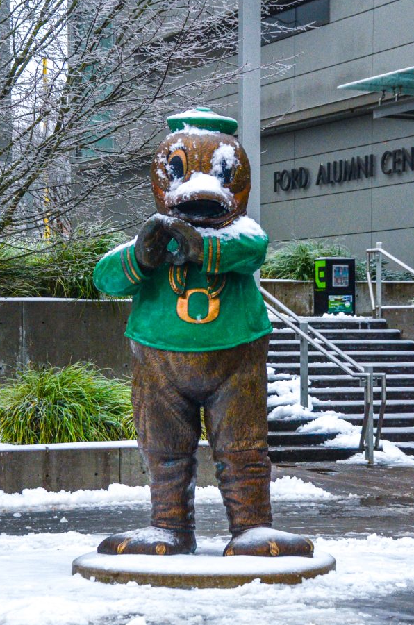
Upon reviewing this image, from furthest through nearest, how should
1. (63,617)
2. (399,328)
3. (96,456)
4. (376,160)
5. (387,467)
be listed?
(376,160) > (399,328) > (387,467) > (96,456) > (63,617)

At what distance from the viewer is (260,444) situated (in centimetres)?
525

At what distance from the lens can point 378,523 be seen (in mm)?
7435

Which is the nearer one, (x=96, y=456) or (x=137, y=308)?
(x=137, y=308)

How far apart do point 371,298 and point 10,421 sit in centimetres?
915

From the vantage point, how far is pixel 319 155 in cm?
2557

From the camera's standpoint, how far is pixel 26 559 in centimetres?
572

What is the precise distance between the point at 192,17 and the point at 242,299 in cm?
582

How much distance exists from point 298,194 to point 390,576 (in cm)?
2155

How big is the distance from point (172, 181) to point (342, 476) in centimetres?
563

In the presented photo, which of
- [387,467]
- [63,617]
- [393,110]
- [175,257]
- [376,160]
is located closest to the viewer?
[63,617]

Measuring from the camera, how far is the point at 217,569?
15.9 feet

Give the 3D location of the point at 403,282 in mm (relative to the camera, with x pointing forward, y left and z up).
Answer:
(19080, -3527, 531)

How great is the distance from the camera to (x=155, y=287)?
5317 mm

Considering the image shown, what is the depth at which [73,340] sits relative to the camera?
11921 millimetres

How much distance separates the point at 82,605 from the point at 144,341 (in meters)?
1.38

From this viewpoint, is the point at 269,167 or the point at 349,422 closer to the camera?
the point at 349,422

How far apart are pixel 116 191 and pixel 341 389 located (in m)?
4.71

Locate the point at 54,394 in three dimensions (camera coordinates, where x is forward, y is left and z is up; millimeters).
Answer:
(9867, 1426, -770)

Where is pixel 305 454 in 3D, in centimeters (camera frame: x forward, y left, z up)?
(1162, -108, -156)

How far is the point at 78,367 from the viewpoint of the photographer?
11610mm

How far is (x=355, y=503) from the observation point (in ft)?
27.9

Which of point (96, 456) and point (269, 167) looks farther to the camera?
point (269, 167)
